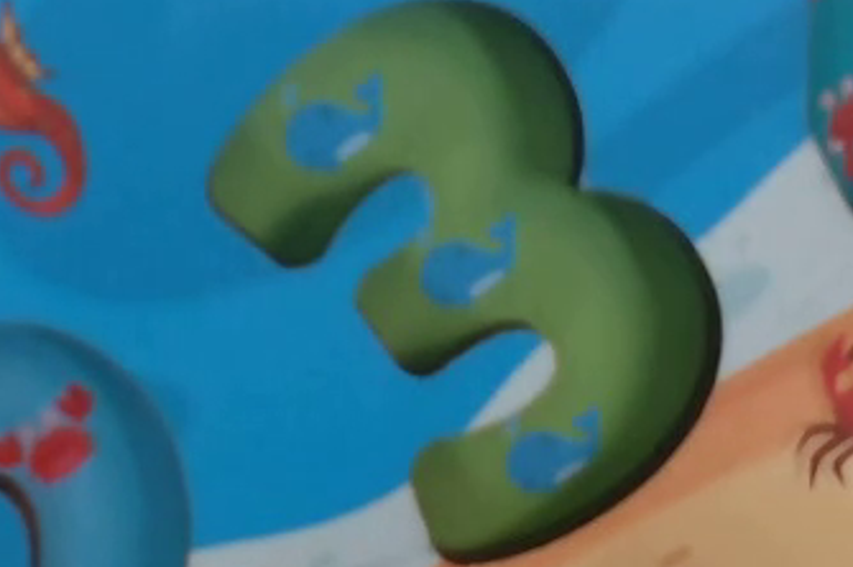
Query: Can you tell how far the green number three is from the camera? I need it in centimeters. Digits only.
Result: 11.1
